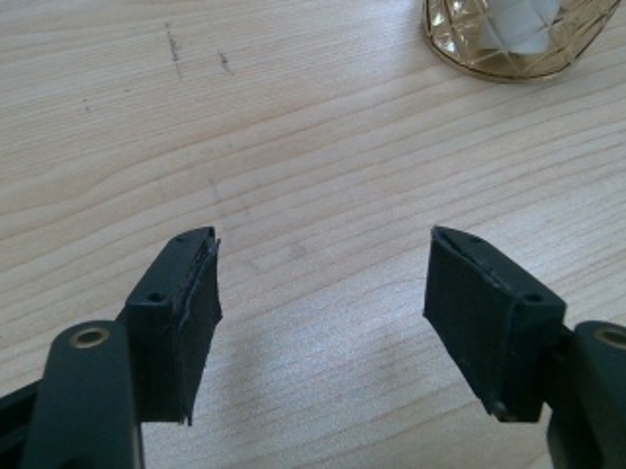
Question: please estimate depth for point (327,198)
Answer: Its depth is about 6.1 in.

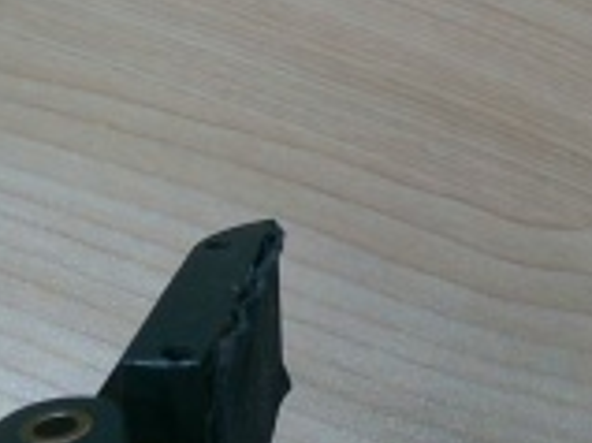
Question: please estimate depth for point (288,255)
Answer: Its depth is about 6.3 in.

